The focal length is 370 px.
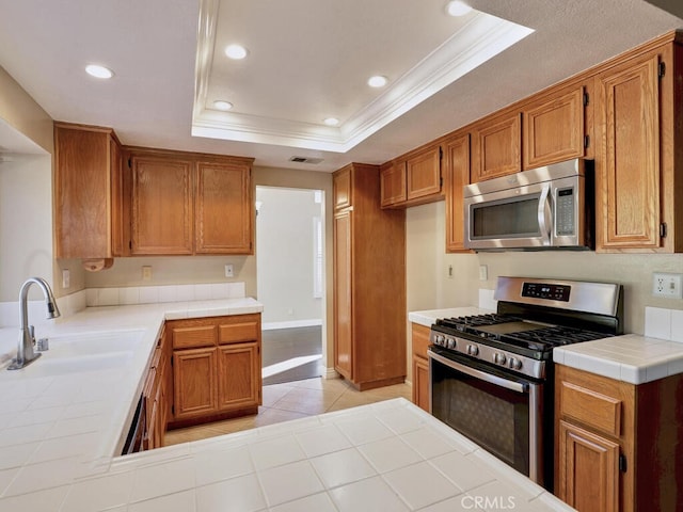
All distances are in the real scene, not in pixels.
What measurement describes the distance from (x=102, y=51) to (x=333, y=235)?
263cm

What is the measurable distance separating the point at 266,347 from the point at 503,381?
391cm

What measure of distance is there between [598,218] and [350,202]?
2.15m

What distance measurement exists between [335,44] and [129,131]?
1.68 metres

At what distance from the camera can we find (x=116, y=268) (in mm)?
3129

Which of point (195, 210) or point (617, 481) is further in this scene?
point (195, 210)

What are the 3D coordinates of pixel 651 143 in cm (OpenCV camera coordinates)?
(131, -48, 155)

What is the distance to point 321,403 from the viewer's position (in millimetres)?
3273

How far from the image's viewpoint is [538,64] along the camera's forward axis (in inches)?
67.7

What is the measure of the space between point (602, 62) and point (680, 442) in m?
1.71

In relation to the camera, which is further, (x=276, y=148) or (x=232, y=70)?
(x=276, y=148)

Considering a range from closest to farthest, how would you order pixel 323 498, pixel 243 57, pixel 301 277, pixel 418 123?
pixel 323 498 → pixel 243 57 → pixel 418 123 → pixel 301 277

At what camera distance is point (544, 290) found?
2234 mm

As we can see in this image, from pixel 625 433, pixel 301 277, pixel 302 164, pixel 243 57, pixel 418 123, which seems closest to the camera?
pixel 625 433

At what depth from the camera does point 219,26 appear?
165cm

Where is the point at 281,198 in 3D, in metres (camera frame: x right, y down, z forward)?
(-1.06, -1.01, 6.45)

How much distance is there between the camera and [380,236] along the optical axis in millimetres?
3600

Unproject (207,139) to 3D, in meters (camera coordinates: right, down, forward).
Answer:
(-1.01, -0.88, 2.77)

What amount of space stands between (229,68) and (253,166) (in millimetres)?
1575

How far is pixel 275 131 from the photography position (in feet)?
9.48

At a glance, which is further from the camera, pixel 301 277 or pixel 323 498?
pixel 301 277

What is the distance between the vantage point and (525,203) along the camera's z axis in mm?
2059

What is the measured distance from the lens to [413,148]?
9.93 feet
